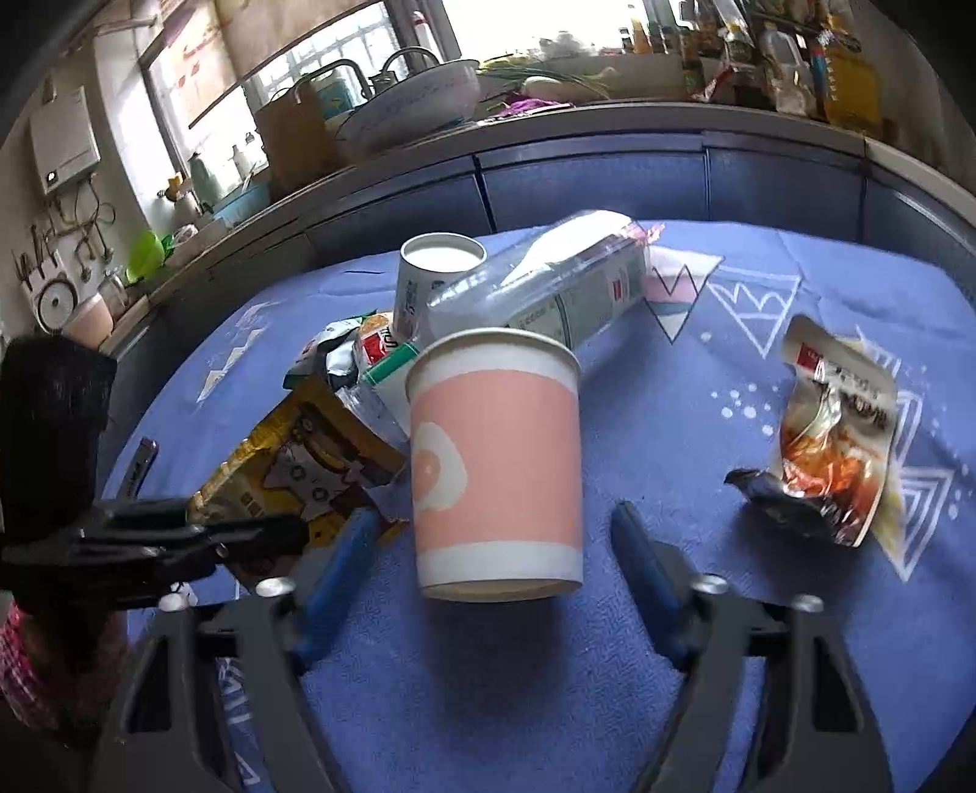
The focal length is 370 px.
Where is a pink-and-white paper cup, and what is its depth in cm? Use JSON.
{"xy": [496, 477], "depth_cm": 9.7}
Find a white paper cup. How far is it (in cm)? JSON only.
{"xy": [435, 260], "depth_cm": 20.1}
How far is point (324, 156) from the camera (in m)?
0.89
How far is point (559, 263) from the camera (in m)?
0.17
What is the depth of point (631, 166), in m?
0.47
